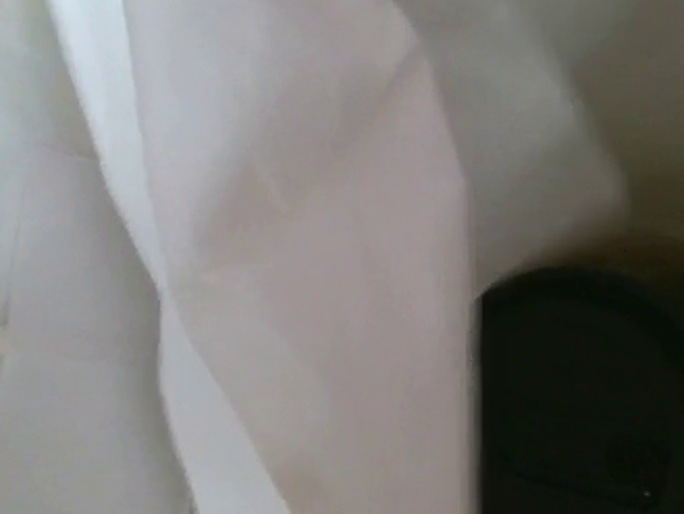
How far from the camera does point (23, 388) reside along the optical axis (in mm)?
139

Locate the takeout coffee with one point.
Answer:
(599, 438)

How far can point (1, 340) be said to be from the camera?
5.38 inches

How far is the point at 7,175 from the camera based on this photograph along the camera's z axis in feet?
0.46

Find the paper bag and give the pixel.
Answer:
[262,250]

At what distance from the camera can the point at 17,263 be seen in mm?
140
